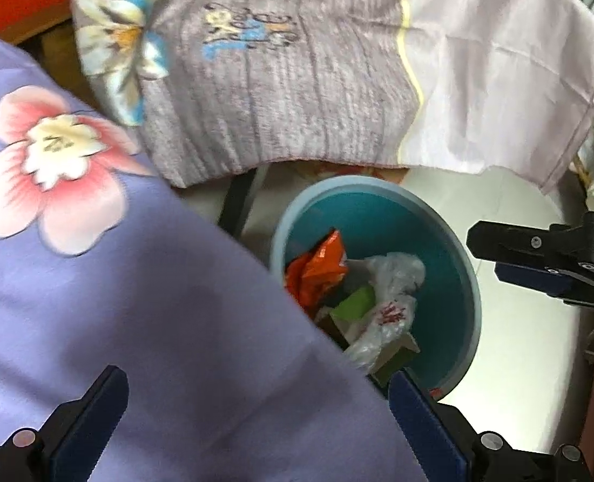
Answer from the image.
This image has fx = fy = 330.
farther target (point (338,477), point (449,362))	point (449,362)
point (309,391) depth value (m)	0.159
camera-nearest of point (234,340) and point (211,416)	point (211,416)
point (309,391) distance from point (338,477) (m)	0.050
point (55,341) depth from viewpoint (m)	0.134
